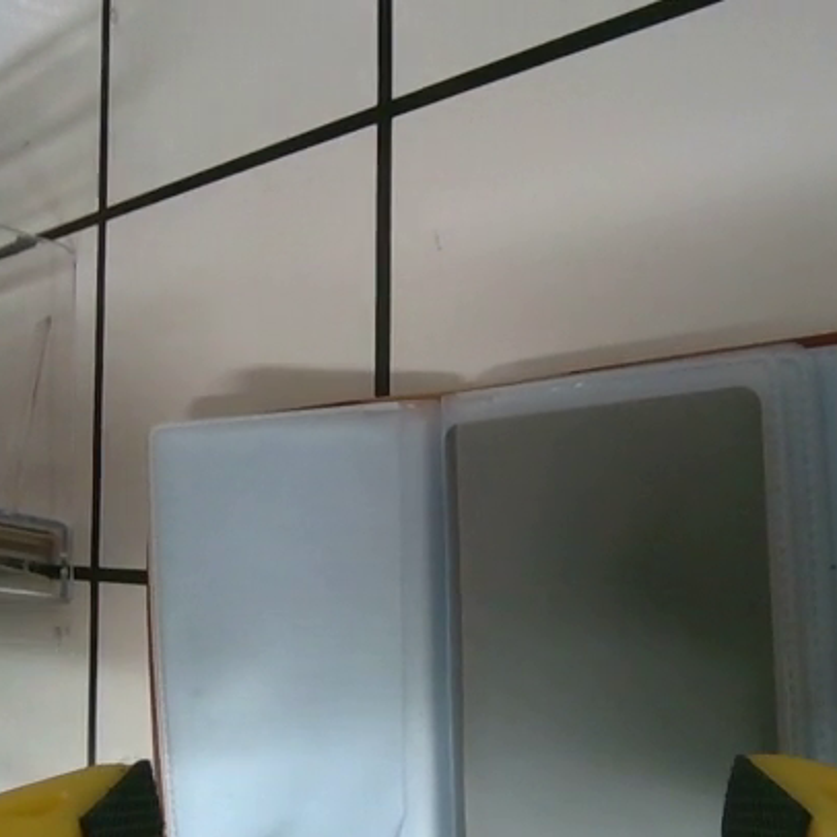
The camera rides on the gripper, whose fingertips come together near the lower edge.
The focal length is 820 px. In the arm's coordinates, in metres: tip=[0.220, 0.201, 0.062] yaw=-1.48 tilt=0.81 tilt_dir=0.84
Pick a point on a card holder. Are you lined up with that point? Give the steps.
Card holder: pixel (479, 633)
Going straight down, the gripper lands at: (593, 742)
Gap right in the picture ≈ -0.020 m
Gap up in the picture ≈ 0.017 m
Picture right, in the arm's axes = (cos(yaw), sin(yaw)) = (cos(-1.48), sin(-1.48)) = (0.091, -0.996)
Picture up, in the arm's axes = (-sin(yaw), cos(yaw)) = (0.996, 0.091)
Move = gap right × picture right + gap up × picture up = -0.020 × (0.091, -0.996) + 0.017 × (0.996, 0.091) = (0.015, 0.021) m
Goal = tip + move = (0.220, 0.201) + (0.015, 0.021) = (0.235, 0.222) m
Length of the move = √(0.015² + 0.021²) = 0.026 m
Lined up (within 0.02 m)? 0.026 ≥ 0.02, so no
